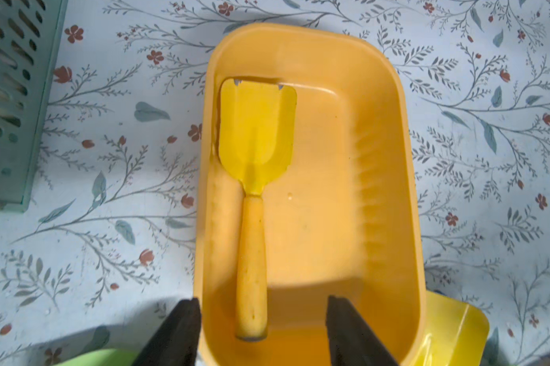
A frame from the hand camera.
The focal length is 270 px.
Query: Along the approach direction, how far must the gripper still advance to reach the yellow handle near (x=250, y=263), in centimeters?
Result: approximately 8.9 cm
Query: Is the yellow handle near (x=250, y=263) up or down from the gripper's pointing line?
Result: down
